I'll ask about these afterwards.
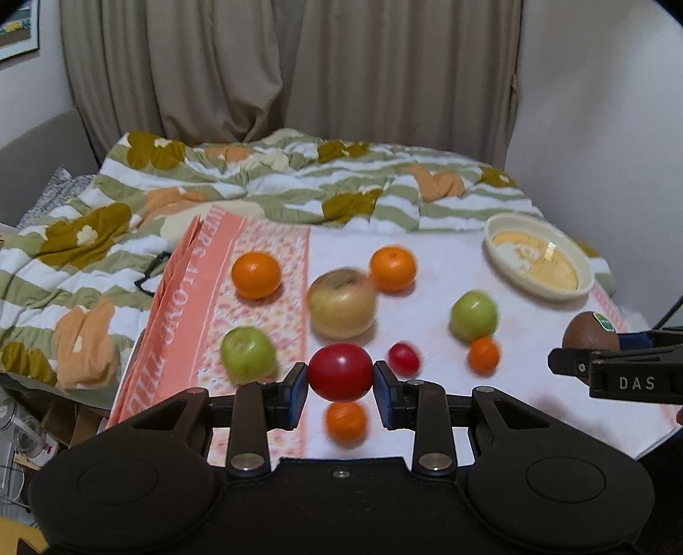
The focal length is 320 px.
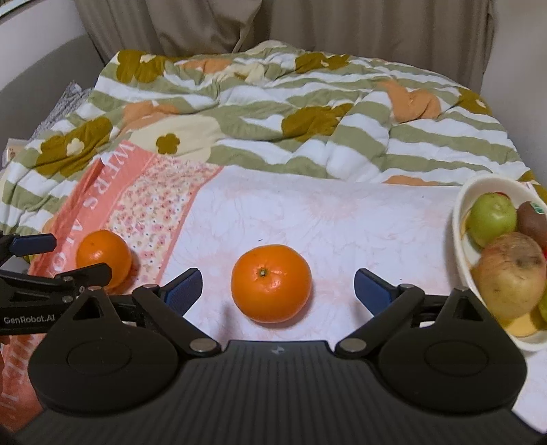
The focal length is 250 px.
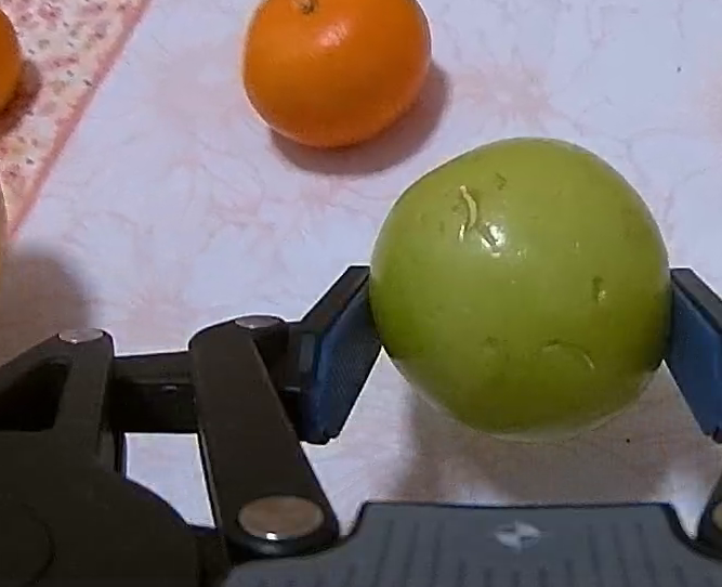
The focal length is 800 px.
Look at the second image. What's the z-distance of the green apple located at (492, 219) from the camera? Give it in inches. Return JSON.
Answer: {"answer_in": 6.5}
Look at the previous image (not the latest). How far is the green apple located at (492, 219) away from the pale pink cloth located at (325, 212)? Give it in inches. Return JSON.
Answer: {"answer_in": 6.5}
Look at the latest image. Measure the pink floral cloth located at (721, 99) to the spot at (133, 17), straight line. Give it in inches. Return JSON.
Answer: {"answer_in": 9.1}
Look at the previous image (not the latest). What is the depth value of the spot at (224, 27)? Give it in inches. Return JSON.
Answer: {"answer_in": 38.5}
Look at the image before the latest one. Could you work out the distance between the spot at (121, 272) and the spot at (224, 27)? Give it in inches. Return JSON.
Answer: {"answer_in": 47.9}
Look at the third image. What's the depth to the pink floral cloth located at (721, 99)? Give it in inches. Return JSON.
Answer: {"answer_in": 9.0}
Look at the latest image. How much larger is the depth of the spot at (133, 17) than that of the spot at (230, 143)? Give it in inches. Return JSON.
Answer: {"answer_in": 1.9}
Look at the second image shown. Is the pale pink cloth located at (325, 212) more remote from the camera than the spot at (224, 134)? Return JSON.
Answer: {"answer": false}
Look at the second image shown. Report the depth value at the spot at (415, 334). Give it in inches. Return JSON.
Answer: {"answer_in": 2.2}
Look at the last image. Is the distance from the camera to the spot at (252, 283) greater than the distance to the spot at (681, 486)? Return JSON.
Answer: {"answer": true}
